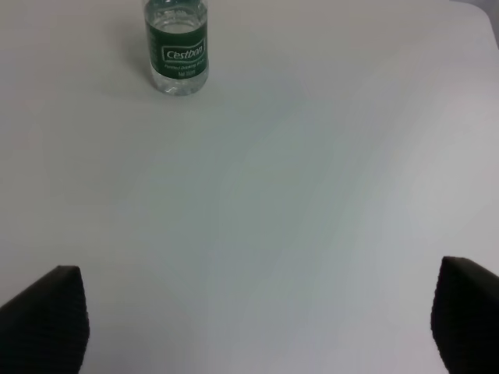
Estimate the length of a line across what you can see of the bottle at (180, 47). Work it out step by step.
Actual size ≈ 5.1 cm
Edge pixels: (149, 48), (206, 47)
Size in pixels = √((206 − 149)² + (48 − 47)²) = 57 px
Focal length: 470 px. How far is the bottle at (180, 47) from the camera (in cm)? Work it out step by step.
Distance = focal length × actual size ÷ size in pixels = 470 × 5.1 ÷ 57 = 42.1 cm
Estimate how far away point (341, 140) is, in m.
0.44
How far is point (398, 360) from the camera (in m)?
0.32
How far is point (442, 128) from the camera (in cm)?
46.6
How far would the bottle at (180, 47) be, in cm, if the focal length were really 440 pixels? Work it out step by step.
Distance = focal length × actual size ÷ size in pixels = 440 × 5.1 ÷ 57 = 39.4 cm
